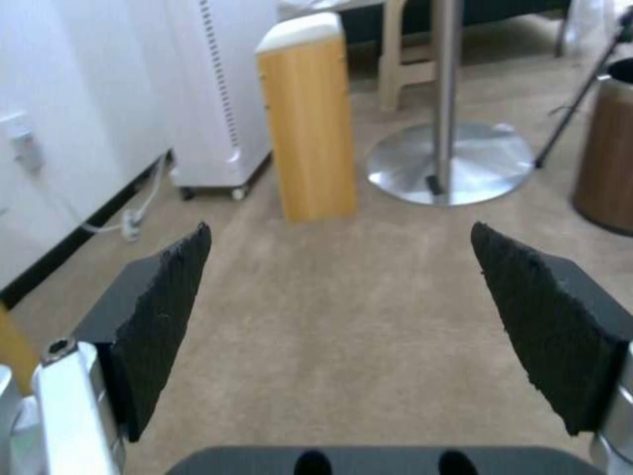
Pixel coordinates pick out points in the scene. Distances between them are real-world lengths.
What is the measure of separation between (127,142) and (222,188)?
1.615 ft

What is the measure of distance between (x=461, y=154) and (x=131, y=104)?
4.571ft

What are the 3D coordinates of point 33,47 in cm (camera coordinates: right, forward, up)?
(-94.1, 105.3, 46.5)

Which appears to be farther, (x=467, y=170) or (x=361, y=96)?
(x=361, y=96)

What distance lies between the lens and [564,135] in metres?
1.12

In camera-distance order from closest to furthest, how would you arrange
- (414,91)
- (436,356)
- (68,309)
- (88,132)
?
1. (436,356)
2. (68,309)
3. (88,132)
4. (414,91)

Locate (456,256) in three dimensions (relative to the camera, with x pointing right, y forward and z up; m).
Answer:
(0.350, 0.801, -0.040)

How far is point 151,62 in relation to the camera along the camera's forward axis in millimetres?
1073

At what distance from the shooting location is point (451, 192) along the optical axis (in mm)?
967

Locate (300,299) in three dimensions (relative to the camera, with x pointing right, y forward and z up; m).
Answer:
(-0.042, 0.792, -0.120)

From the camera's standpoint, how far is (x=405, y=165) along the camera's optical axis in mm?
1145

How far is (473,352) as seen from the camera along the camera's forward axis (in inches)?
23.94

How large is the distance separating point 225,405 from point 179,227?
2.212 feet

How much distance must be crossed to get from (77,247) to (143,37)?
2.064ft

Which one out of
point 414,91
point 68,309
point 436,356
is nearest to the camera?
point 436,356

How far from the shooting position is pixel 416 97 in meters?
1.67

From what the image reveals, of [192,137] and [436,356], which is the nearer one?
[436,356]

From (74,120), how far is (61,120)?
1.81 inches

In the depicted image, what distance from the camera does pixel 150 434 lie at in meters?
0.60

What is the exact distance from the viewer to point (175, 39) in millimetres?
1005

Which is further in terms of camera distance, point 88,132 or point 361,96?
point 361,96

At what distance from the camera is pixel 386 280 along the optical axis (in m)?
0.79

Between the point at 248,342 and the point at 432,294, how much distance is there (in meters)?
0.42
